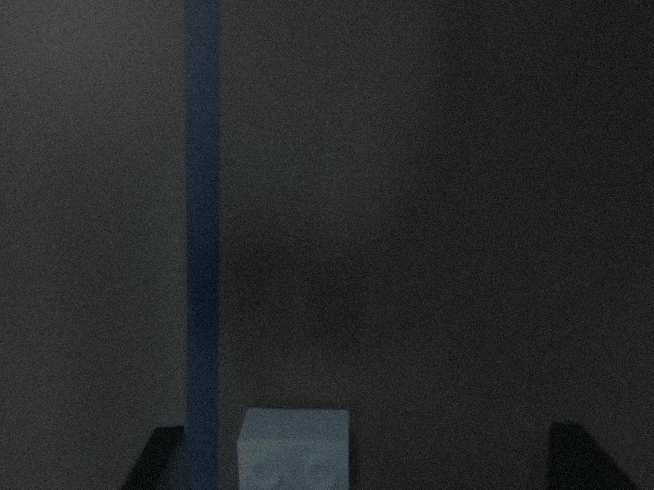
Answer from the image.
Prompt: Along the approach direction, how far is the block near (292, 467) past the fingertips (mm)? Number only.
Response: 11

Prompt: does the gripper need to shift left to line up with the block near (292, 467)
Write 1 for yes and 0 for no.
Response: 1

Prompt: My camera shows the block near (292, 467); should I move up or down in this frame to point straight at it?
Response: down

